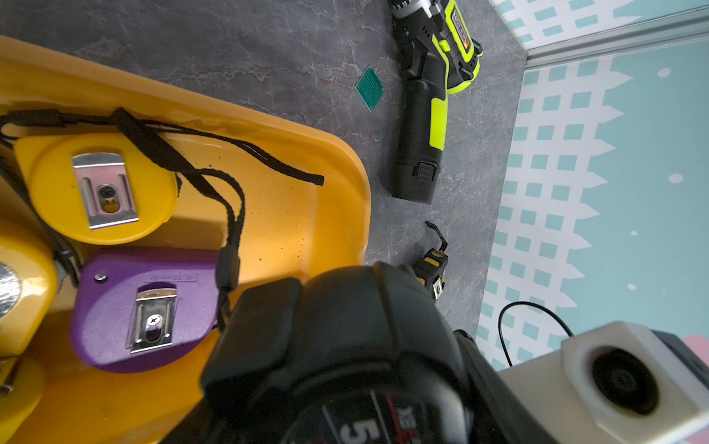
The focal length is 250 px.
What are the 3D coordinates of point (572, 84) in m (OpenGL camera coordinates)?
(0.462, 0.272, -0.525)

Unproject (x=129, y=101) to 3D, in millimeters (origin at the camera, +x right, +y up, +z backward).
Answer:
(-101, 50, -111)

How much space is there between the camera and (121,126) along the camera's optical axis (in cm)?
12.9

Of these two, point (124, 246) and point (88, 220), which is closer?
point (88, 220)

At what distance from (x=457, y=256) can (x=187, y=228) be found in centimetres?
42.8

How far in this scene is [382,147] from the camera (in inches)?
11.39

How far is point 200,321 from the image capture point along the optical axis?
6.50 inches

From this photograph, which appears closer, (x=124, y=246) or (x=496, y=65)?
(x=124, y=246)

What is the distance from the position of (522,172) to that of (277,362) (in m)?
0.686

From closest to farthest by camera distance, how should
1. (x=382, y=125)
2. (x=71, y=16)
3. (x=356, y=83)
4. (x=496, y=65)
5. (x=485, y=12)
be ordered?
1. (x=71, y=16)
2. (x=356, y=83)
3. (x=382, y=125)
4. (x=485, y=12)
5. (x=496, y=65)

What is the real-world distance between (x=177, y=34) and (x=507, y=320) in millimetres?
741

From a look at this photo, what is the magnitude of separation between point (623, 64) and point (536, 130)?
16.3 centimetres

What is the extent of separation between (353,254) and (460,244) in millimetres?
325

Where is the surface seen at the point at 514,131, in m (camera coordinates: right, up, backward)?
(0.353, 0.188, -0.553)

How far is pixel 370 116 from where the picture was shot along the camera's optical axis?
0.269m

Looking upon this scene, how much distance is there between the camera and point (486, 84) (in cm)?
42.8

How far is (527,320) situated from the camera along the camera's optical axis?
584 mm

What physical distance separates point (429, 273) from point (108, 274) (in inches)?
12.78

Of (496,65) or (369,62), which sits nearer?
(369,62)

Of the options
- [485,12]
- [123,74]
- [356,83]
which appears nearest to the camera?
[123,74]

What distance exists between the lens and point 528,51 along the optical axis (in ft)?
1.770

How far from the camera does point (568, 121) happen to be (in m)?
0.532

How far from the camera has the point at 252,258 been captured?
209mm
